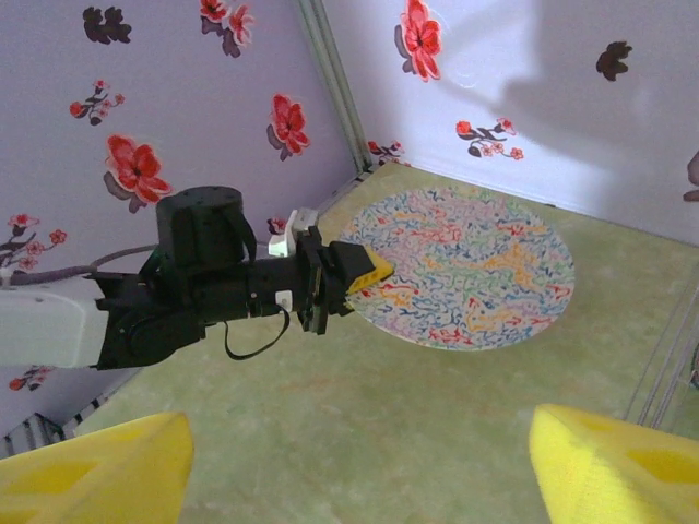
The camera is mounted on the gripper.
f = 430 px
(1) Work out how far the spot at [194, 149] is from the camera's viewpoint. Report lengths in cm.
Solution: 67.6 cm from the camera.
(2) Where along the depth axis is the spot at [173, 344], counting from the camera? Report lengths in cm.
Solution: Around 35.6 cm.
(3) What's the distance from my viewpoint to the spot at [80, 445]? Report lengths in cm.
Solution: It's about 7.5 cm away.
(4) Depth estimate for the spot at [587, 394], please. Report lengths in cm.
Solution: 43.4 cm.
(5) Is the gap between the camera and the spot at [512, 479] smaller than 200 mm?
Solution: No.
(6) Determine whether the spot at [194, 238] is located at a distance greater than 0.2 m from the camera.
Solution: Yes.
